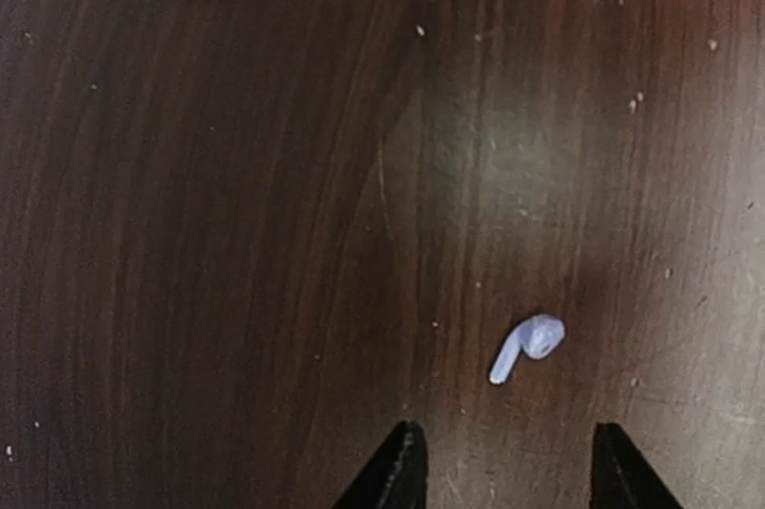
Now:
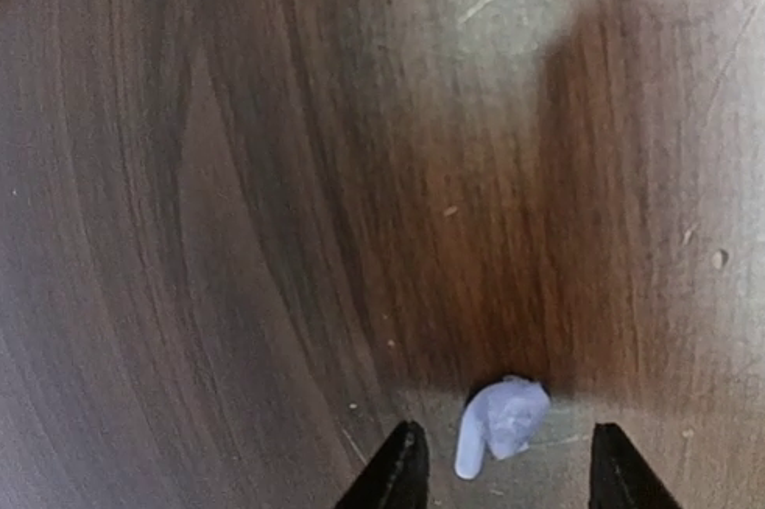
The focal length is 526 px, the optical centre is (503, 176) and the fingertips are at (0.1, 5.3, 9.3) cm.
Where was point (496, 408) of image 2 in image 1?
[532, 332]
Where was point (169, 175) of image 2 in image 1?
[368, 155]
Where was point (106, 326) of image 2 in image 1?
[256, 232]
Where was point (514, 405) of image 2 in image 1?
[545, 328]
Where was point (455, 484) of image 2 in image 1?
[484, 390]
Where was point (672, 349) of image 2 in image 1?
[634, 322]
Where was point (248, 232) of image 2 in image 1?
[412, 201]
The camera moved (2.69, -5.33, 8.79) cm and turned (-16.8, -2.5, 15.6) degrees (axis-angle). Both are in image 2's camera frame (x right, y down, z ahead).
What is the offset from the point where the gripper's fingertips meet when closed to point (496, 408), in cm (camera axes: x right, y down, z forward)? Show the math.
In image 1: (532, 332)
Lens distortion: large, but it mostly cancels out here
With the camera's turn undone = (532, 332) rotated by (16.8, 2.5, -15.6) degrees = (572, 160)
Parallax in y = 160 − 408 = -248 px
Pixels from centre = 160 − 176 = -16 px
Depth = (focal length × move down − pixels from centre × move ahead) ÷ parallax = (526 × (-5.33) − (-16) × 8.79) ÷ (-248) = (-2803.58 − (-140.64)) ÷ (-248) = -2662.94 ÷ (-248) = 10.7 cm
Right of the camera ≈ -0.1 cm
Down from the camera ≈ 5.1 cm
Offset = (right, down, depth) − fingertips = (-0.1, 5.1, 10.7) − (0.1, 5.3, 9.3) = (-0.2, -0.2, 1.4) cm
Would the fingertips close on that exact spot? maybe
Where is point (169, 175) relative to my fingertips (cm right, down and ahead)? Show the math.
In image 1: (368, 155)
Lens distortion: too large to triangulate
Depth ≈ 10.9 cm
Right of the camera ≈ -8.0 cm
Down from the camera ≈ 0.0 cm
Offset = (right, down, depth) − fingertips = (-8.0, 0.0, 10.9) − (0.1, 5.3, 9.3) = (-8.1, -5.3, 1.6) cm
Would the fingertips close on that exact spot? no
